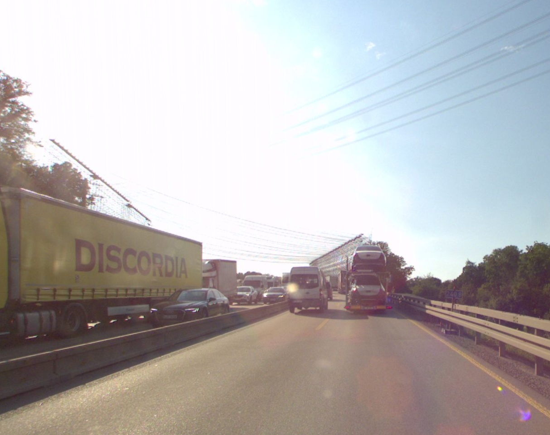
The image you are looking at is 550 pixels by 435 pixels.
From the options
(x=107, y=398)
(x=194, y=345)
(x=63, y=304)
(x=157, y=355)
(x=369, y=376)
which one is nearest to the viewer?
(x=107, y=398)

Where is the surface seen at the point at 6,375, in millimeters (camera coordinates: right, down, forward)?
(-3631, 2215, 6763)

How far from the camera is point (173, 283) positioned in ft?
71.9

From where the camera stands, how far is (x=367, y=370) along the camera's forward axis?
7311 millimetres

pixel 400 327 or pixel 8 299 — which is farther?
pixel 400 327

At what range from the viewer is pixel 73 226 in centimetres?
1504

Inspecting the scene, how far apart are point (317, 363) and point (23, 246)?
28.9ft

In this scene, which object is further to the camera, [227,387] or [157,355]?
[157,355]

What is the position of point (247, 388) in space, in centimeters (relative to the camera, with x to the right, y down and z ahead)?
(-37, 252, 653)

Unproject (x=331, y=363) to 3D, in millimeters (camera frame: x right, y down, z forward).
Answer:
(1105, 2765, 8159)

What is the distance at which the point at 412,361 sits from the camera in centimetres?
798

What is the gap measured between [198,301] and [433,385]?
498 inches

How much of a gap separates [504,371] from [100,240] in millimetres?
13741

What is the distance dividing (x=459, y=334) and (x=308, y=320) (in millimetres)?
8289

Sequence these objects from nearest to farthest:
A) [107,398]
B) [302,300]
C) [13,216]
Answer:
[107,398] → [13,216] → [302,300]

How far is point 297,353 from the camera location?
978 centimetres

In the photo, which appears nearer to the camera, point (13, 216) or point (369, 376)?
point (369, 376)

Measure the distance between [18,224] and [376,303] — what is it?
16.9 meters

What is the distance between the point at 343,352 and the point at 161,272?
12.9m

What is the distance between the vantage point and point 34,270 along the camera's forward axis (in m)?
13.3

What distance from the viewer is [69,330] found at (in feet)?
47.8

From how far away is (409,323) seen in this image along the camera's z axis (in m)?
16.5

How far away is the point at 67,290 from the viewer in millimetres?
14379
